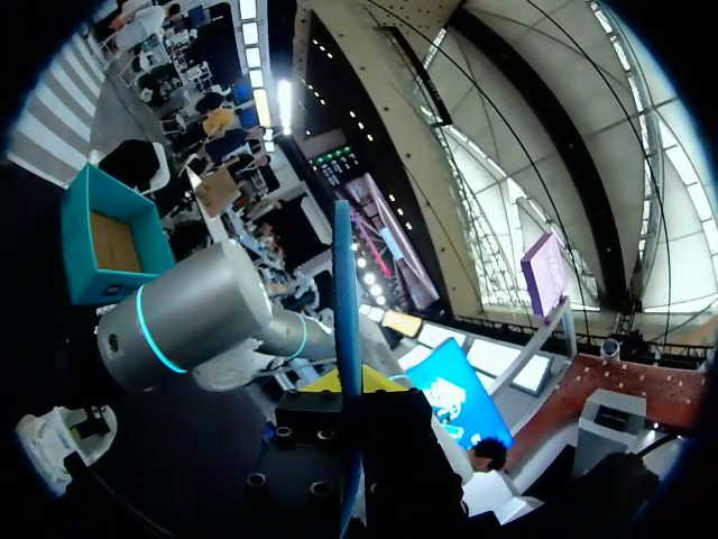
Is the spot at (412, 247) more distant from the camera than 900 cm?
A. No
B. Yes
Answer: A.
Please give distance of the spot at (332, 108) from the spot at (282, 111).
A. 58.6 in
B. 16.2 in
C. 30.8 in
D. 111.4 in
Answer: A.
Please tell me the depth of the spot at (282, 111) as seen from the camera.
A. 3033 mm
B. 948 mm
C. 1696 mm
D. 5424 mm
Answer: D.
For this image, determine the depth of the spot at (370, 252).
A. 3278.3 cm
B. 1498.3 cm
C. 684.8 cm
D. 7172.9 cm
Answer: C.
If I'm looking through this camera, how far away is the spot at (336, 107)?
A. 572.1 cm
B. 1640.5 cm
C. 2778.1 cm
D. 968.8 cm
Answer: A.
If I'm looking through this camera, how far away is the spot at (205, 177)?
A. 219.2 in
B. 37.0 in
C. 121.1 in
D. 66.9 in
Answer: D.
